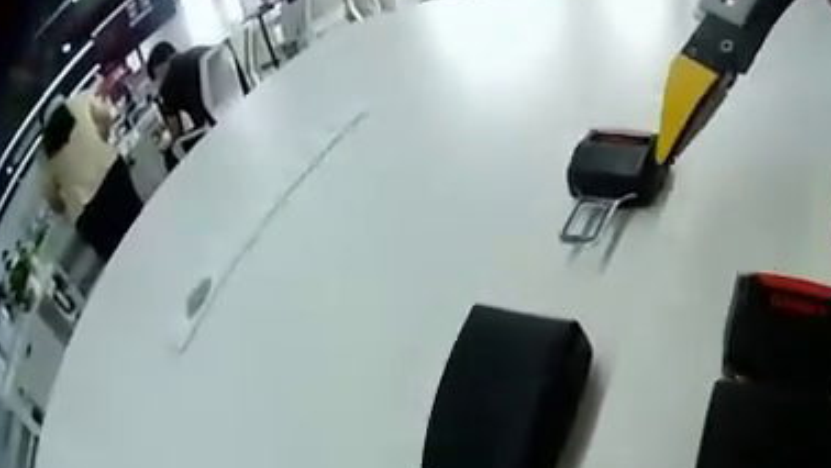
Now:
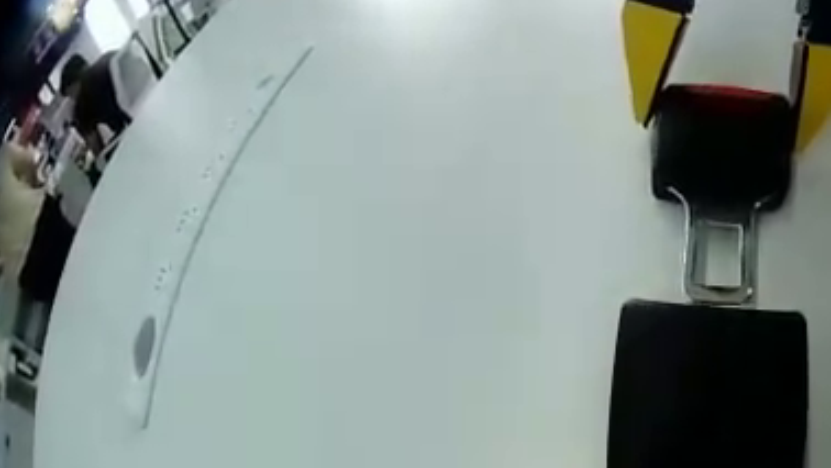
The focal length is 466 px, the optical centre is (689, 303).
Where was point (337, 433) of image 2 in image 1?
[314, 359]
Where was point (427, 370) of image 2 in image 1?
[379, 331]
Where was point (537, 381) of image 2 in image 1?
[436, 348]
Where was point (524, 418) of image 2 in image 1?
[421, 369]
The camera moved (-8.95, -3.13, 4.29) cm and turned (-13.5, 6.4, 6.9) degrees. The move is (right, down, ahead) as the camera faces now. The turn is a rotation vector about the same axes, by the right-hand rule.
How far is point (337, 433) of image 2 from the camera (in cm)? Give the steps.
Match in image 1: (314, 359)
Lens distortion: too large to triangulate
Estimated depth ≈ 11.9 cm
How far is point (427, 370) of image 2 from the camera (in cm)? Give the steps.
Match in image 1: (379, 331)
Lens distortion: too large to triangulate
Estimated depth ≈ 13.2 cm
